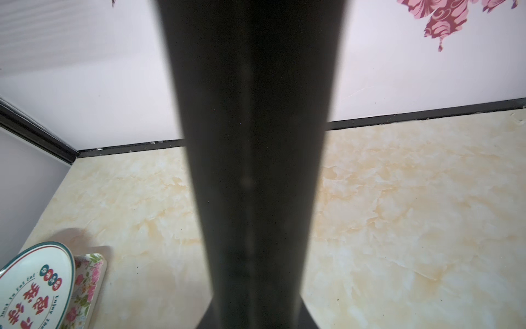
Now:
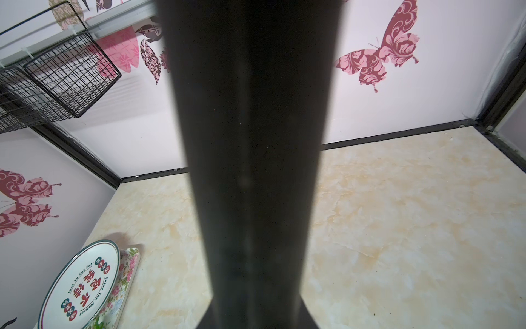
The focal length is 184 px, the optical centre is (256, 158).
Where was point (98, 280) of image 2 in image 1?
[44, 299]
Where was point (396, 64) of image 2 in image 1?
[486, 7]
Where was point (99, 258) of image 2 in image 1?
[45, 267]
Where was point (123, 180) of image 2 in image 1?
[81, 154]
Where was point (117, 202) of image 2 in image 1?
[72, 185]
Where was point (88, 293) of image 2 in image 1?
[29, 318]
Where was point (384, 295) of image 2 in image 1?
out of view
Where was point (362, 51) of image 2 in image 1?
out of view
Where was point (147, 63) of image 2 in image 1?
out of view
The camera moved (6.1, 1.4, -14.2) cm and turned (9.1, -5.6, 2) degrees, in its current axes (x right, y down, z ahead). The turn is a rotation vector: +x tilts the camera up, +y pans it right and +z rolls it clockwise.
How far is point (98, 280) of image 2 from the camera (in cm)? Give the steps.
Match in image 1: (44, 299)
Lens distortion: small, but non-square pixels can throw off triangulation
Estimated depth ≈ 46.4 cm
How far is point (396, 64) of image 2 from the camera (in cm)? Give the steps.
Match in image 1: (486, 7)
Lens distortion: small, but non-square pixels can throw off triangulation
Estimated depth ≈ 43.3 cm
